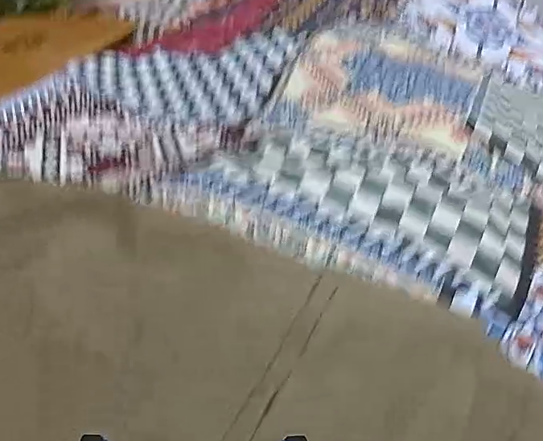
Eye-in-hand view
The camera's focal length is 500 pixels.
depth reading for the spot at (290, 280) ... 187mm
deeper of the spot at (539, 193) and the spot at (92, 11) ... The spot at (92, 11)
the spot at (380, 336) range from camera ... 170mm
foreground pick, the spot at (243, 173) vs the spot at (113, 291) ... The spot at (113, 291)
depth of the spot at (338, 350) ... 165mm
